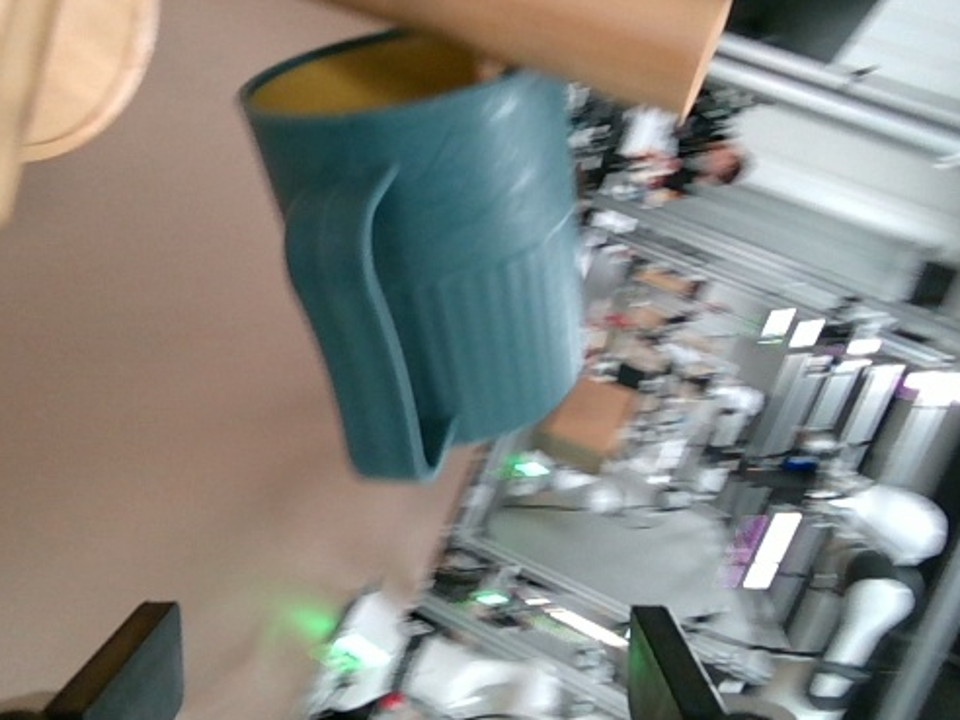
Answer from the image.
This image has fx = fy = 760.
Prompt: How far is the cup near (x=430, y=266) from where the fingertips are? In centimetres, please. Digits only.
Response: 7.8

